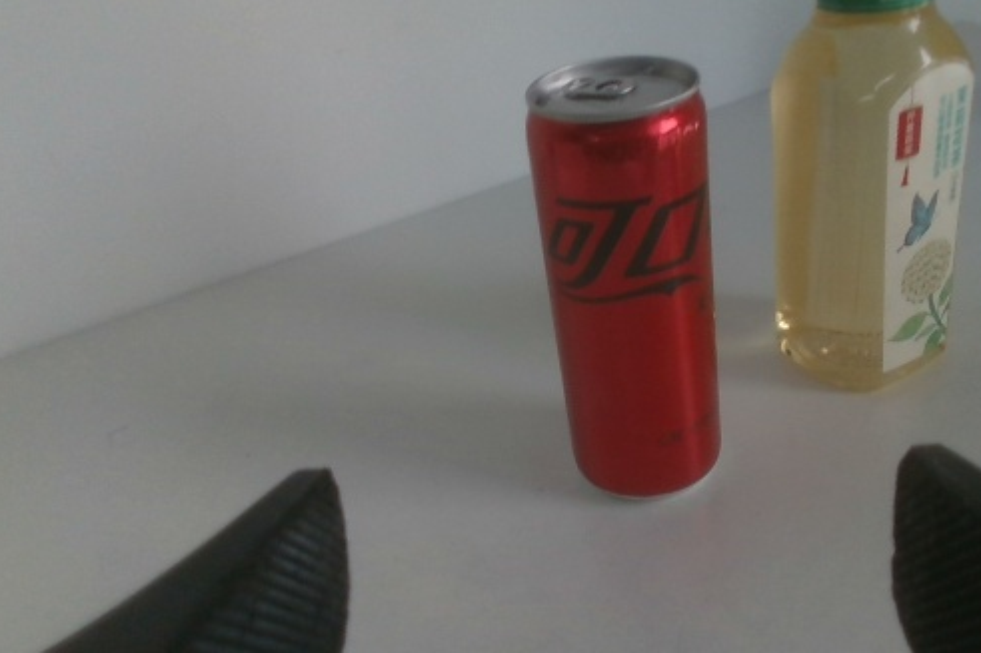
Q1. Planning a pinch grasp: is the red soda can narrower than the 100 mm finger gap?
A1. Yes

